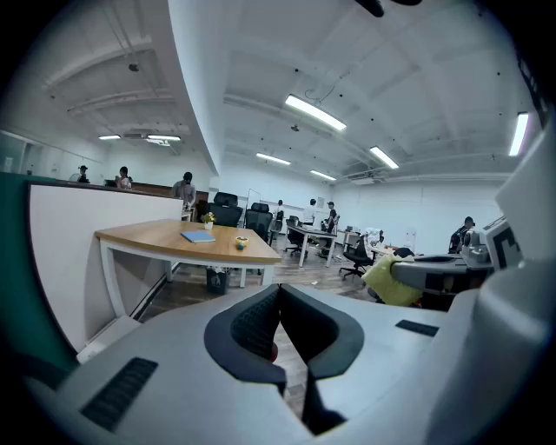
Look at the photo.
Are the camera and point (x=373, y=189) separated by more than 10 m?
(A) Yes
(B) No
(B)
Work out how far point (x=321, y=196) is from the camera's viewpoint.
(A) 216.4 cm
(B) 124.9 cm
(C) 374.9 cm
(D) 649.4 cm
(D)
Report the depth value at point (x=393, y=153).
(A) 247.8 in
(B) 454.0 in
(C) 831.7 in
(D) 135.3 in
(D)
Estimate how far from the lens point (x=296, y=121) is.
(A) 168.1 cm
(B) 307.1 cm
(B)
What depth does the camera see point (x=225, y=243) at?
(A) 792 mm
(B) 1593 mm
(A)
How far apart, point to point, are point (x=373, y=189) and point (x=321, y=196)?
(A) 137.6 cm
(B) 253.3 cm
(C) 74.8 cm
(B)
